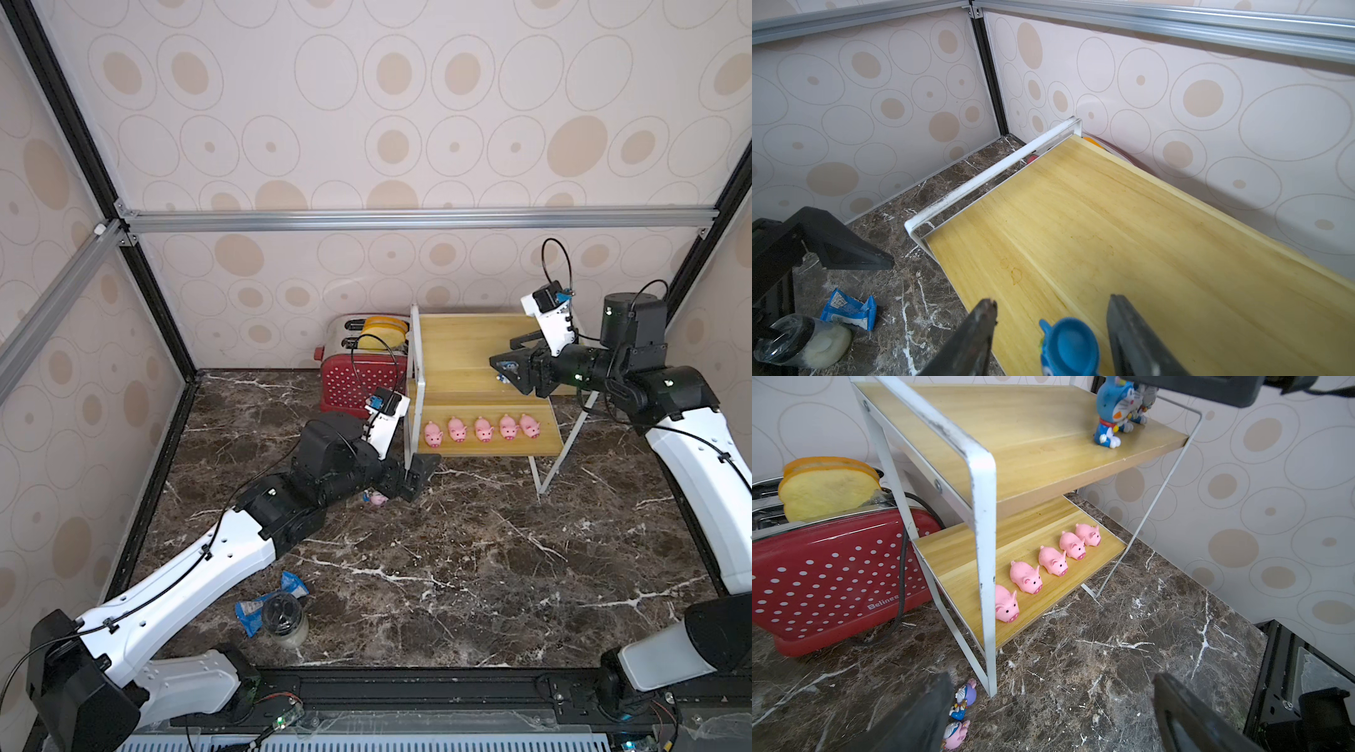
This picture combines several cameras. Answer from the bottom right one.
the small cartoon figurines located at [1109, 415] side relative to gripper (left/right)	right
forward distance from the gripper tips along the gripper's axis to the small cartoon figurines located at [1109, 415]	13.4 centimeters
